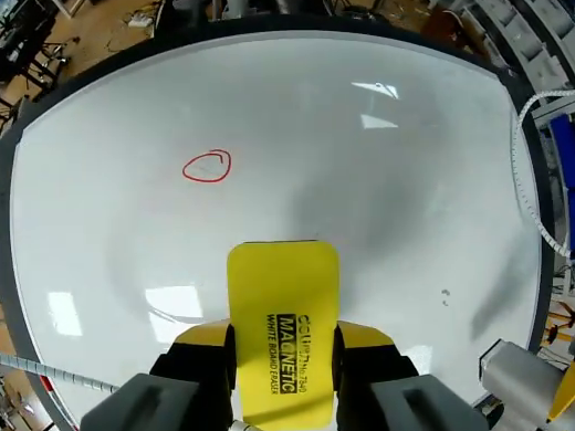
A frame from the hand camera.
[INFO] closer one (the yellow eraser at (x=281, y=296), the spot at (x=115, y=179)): The yellow eraser at (x=281, y=296)
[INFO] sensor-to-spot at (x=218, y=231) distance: 0.188 m
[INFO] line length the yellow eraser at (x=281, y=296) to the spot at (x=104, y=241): 0.200 m
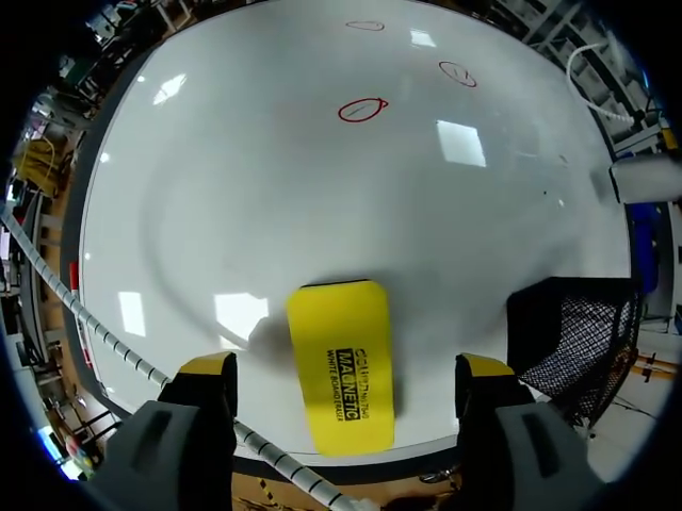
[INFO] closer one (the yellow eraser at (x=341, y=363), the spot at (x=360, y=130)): The yellow eraser at (x=341, y=363)
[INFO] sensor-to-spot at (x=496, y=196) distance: 0.138 m
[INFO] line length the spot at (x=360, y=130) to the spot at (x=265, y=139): 0.067 m
